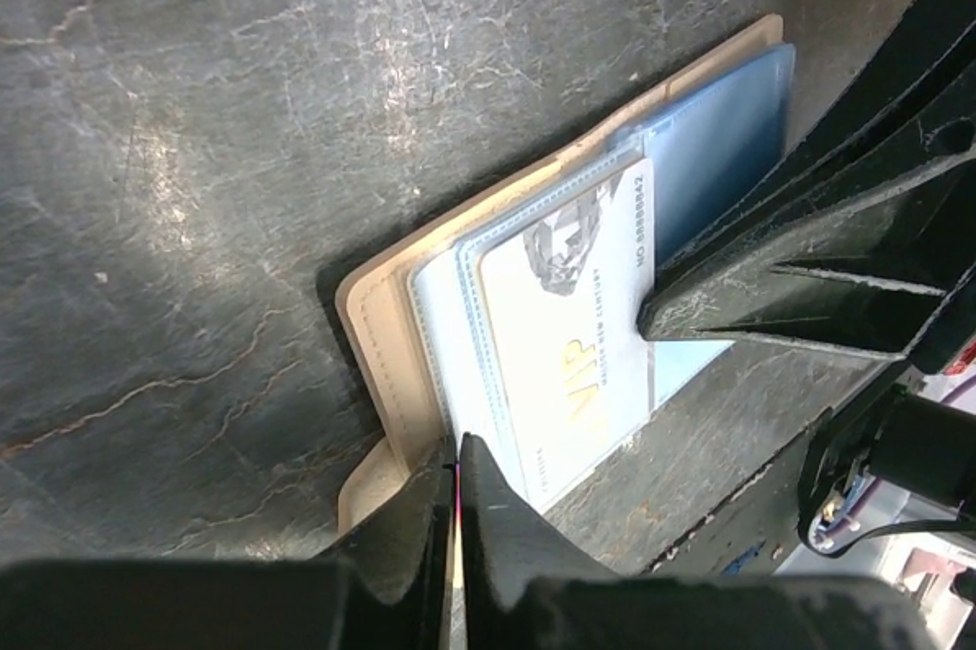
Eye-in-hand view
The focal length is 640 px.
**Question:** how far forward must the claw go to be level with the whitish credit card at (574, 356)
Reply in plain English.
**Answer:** In the gripper's forward direction, the gap from the tips to the whitish credit card at (574, 356) measures 1.2 inches.

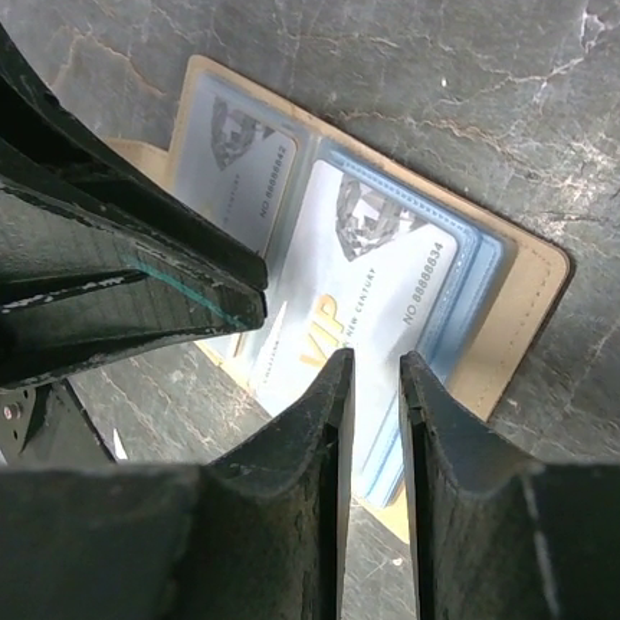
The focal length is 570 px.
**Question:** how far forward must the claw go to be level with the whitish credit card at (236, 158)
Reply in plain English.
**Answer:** In the gripper's forward direction, the gap from the tips to the whitish credit card at (236, 158) measures 3.5 inches.

